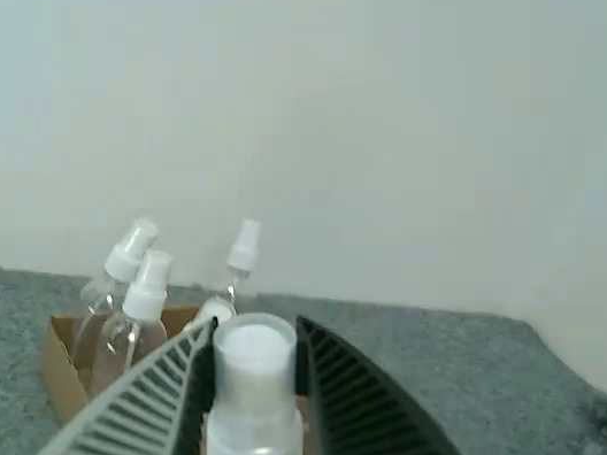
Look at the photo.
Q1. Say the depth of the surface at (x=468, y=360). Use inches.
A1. 25.7 in

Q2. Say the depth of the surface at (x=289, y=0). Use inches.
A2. 19.3 in

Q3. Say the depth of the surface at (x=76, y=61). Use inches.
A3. 17.5 in

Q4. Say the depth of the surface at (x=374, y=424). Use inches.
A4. 3.5 in

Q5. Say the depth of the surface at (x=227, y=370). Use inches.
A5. 4.6 in

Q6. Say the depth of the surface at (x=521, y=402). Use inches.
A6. 23.7 in

